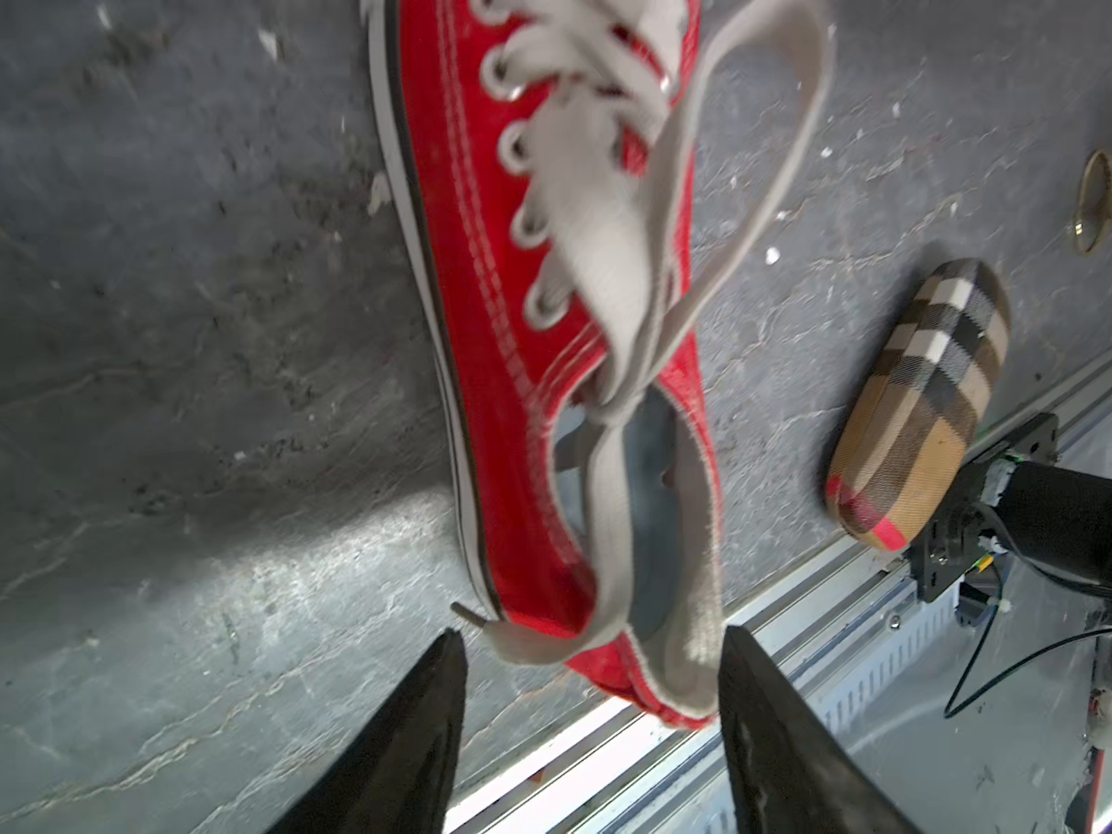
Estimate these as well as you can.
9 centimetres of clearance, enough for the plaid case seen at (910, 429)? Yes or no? Yes.
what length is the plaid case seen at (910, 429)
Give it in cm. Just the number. 15.4
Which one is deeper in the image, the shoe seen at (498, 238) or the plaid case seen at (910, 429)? plaid case
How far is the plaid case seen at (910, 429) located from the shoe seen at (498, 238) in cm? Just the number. 22.7
